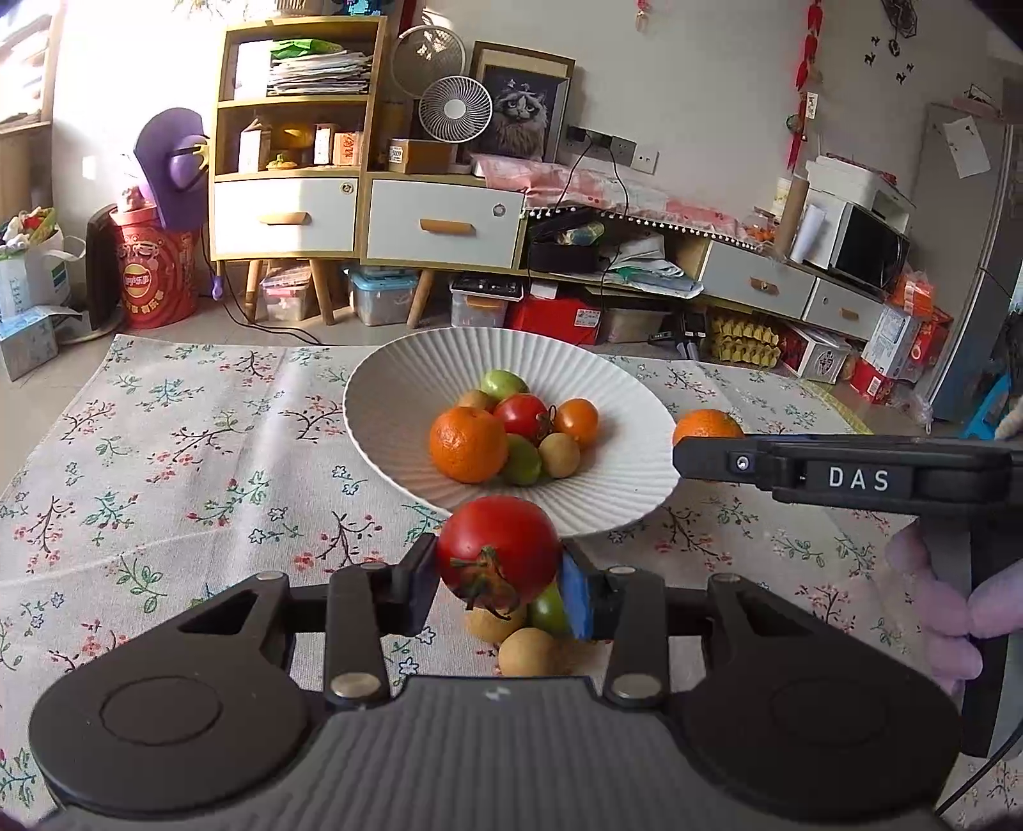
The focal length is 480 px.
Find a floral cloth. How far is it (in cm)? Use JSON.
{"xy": [193, 468], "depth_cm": 24.8}
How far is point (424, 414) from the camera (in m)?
0.305
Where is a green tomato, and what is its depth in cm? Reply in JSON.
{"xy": [523, 465], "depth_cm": 27.0}
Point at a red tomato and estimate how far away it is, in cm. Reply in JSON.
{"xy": [499, 546], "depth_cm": 13.1}
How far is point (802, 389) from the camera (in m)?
0.485
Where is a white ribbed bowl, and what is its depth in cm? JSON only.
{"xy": [417, 376], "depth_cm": 32.0}
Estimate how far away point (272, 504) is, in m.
0.241
